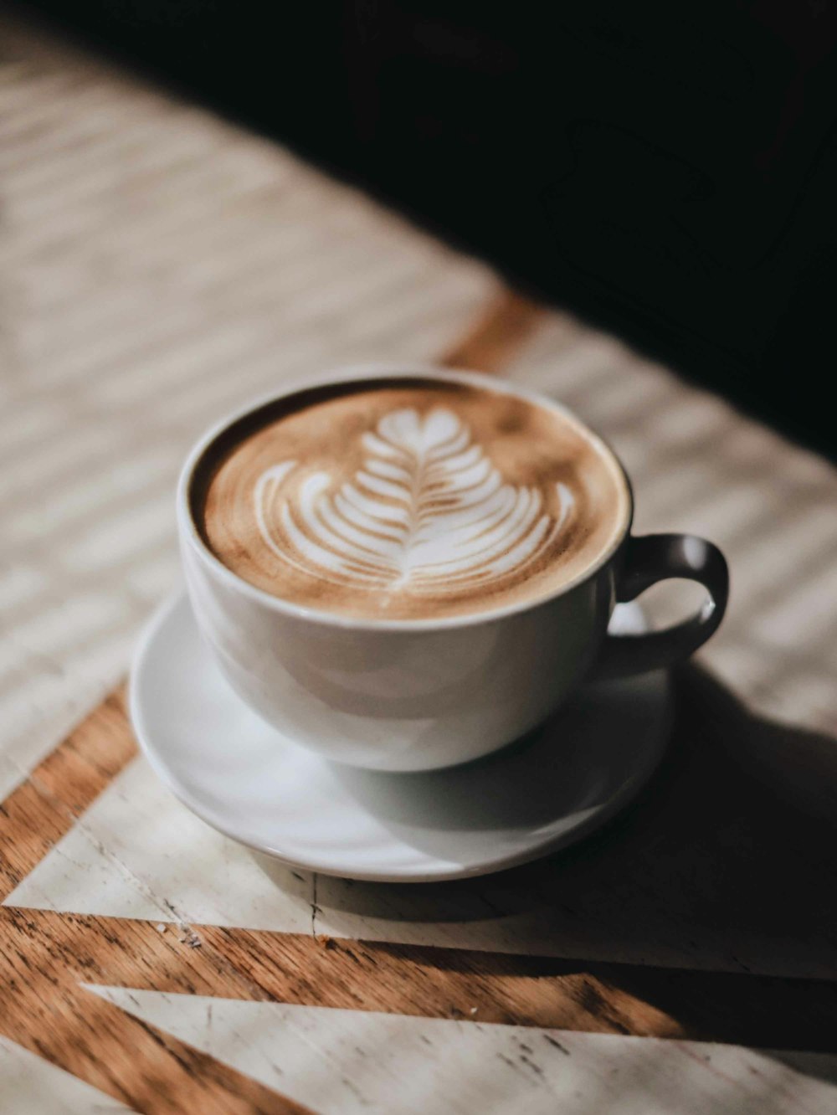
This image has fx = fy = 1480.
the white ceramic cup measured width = 4.7 in
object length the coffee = 4.5 in
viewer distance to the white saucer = 14.6 in
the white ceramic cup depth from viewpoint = 13.3 in
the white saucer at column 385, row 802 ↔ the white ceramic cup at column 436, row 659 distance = 2.0 in
